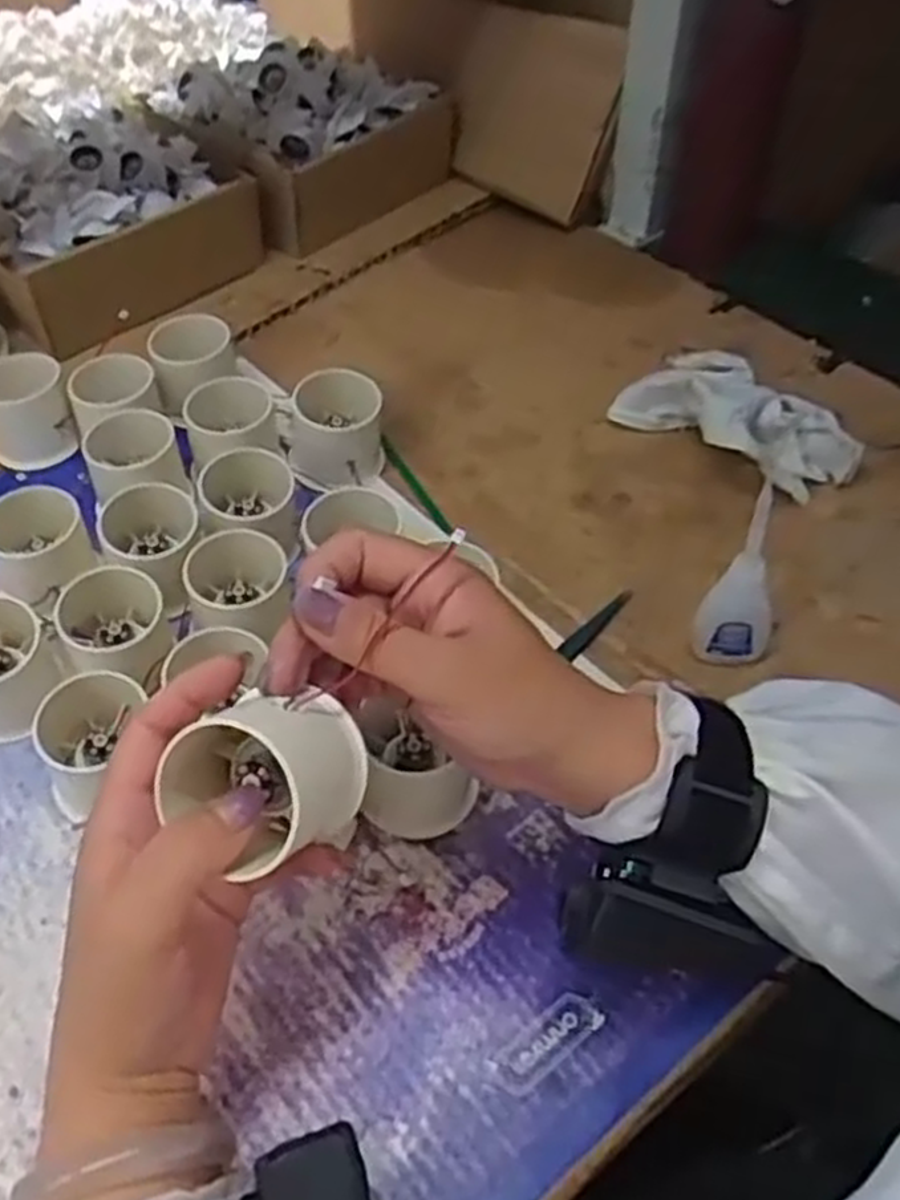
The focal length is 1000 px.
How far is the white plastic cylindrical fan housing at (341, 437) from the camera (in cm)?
57.7
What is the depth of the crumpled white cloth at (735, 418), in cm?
58.6
